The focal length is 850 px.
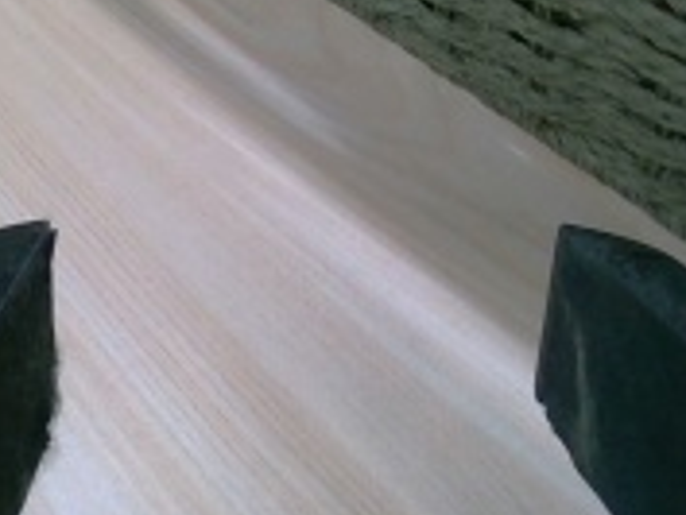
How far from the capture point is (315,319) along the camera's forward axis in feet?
0.653

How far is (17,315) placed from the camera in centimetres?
8.3

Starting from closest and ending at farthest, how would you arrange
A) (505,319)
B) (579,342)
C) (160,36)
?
1. (579,342)
2. (505,319)
3. (160,36)

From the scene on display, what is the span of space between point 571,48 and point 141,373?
0.392 feet

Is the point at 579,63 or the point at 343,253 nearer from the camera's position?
the point at 579,63

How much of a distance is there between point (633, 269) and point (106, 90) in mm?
184

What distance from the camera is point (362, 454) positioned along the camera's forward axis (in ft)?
0.604

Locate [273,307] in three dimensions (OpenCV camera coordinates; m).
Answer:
(-0.017, 0.012, 0.202)

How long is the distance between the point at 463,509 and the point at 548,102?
8.9 centimetres

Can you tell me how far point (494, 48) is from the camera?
0.629 feet

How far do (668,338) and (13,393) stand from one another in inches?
2.49

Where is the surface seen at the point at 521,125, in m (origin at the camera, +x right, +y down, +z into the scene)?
(0.042, -0.032, 0.209)

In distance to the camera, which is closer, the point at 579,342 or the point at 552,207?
the point at 579,342

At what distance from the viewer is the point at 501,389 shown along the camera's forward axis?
7.31 inches

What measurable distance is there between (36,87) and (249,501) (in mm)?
142

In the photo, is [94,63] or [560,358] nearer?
[560,358]

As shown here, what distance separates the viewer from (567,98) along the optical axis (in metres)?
0.185

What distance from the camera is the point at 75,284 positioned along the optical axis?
0.214m

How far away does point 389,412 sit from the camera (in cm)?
18.7

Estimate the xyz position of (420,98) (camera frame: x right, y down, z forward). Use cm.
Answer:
(1.9, -4.1, 21.9)

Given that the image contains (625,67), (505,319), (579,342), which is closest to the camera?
(579,342)

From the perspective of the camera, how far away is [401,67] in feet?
0.737

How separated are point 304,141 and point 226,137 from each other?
0.071 feet
